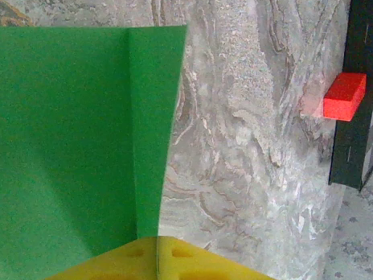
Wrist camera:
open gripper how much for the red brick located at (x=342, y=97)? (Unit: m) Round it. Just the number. 0.04
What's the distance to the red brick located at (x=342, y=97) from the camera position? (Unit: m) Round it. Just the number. 0.36
